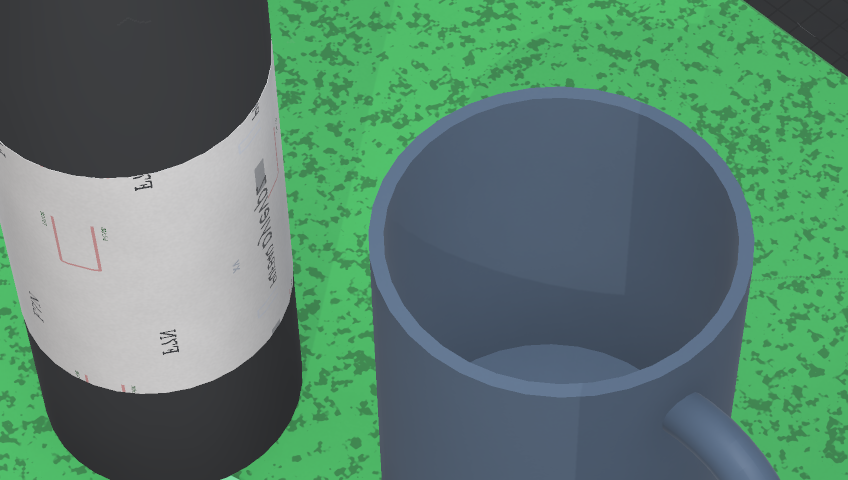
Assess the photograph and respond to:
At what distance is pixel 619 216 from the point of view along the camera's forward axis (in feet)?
1.867

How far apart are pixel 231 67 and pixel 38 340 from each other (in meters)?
0.102

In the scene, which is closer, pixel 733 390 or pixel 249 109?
pixel 249 109

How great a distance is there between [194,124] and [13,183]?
0.043 meters

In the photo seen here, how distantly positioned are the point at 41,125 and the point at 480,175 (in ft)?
0.341

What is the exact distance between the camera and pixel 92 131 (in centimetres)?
49.3

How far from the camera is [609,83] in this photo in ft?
2.190

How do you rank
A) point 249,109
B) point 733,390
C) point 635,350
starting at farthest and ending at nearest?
point 635,350 > point 733,390 > point 249,109

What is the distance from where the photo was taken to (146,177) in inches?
19.90

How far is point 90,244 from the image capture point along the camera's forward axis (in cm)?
52.3

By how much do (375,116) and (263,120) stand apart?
0.142 meters

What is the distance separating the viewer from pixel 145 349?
551mm

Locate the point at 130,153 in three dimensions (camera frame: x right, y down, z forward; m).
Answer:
(-0.055, -0.016, 0.499)

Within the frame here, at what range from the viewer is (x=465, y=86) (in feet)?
2.190

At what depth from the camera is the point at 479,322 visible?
600mm

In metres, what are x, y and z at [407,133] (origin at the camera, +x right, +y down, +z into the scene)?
(-0.004, -0.026, 0.659)

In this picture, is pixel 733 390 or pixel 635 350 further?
pixel 635 350

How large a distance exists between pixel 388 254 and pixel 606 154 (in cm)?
5.3

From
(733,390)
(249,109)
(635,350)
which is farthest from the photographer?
(635,350)

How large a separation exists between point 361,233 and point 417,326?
5.27 inches

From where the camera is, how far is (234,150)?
1.689 ft

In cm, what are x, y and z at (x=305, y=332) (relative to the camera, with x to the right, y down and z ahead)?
(-2.8, 2.2, 62.4)
